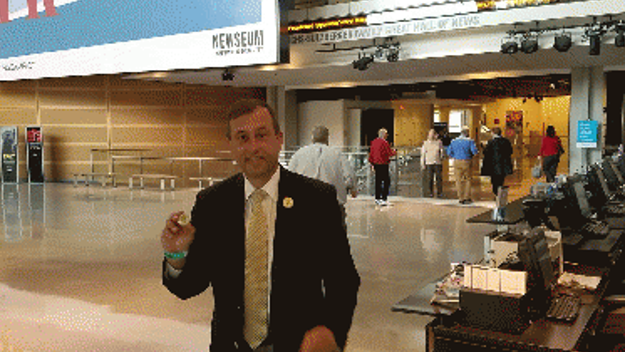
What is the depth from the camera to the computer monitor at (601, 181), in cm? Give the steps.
Opposite edges: (594, 164), (611, 199)
Real size across the line of sight ~ 40.5 cm
Size in the image = sqrt((611 - 594)**2 + (199 - 164)**2) = 39 px
Focal length ~ 600 px
Depth = focal length * real size / size in the image = 600 * 40.5 / 39 = 623.1 cm
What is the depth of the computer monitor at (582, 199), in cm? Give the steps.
Opposite edges: (576, 180), (587, 218)
Real size across the line of sight ~ 32.7 cm
Size in the image = sqrt((587 - 576)**2 + (218 - 180)**2) = 40 px
Depth = focal length * real size / size in the image = 600 * 32.7 / 40 = 490.5 cm
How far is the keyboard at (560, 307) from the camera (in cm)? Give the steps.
Opposite edges: (546, 311), (579, 311)
Real size across the line of sight ~ 14.0 cm
Size in the image = 579 - 546 = 33 px
Depth = focal length * real size / size in the image = 600 * 14.0 / 33 = 254.5 cm
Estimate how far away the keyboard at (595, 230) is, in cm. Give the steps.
Opposite edges: (580, 230), (610, 229)
Real size across the line of sight ~ 21.2 cm
Size in the image = sqrt((610 - 580)**2 + (230 - 229)**2) = 30 px
Depth = focal length * real size / size in the image = 600 * 21.2 / 30 = 424.0 cm
